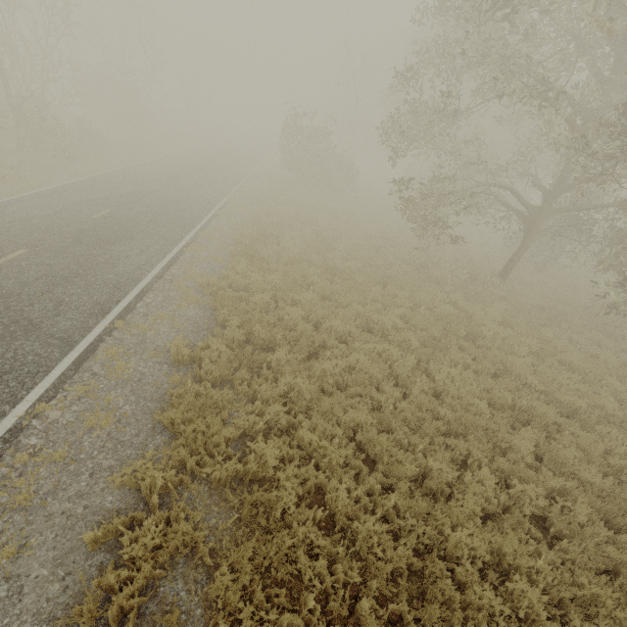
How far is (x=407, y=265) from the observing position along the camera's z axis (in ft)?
47.8

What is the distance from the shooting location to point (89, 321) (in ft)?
24.3

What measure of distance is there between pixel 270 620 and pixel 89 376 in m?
5.27

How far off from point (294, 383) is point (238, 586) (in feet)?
11.8

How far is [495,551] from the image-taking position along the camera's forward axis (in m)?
4.96

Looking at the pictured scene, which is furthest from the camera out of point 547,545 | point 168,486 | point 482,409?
point 482,409

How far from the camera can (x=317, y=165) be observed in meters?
25.7

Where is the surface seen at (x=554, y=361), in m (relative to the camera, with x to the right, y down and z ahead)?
(7.64, 1.50, 9.91)

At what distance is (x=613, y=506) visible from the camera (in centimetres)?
571

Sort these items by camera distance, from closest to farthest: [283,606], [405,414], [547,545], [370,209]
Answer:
[283,606] → [547,545] → [405,414] → [370,209]

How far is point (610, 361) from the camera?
1034cm

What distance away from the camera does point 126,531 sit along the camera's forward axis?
4051mm

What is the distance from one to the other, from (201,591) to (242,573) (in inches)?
20.5

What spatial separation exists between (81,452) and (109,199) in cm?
1328

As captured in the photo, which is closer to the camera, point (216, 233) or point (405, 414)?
point (405, 414)

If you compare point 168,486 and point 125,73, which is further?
point 125,73

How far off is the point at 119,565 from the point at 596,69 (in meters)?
18.7

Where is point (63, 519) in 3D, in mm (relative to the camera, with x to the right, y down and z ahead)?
(-3396, 2798, 4254)

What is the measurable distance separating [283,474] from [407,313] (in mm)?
7215

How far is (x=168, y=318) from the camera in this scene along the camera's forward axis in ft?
27.2

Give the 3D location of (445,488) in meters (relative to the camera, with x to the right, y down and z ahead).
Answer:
(2.37, 3.14, 5.64)

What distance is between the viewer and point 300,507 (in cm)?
500
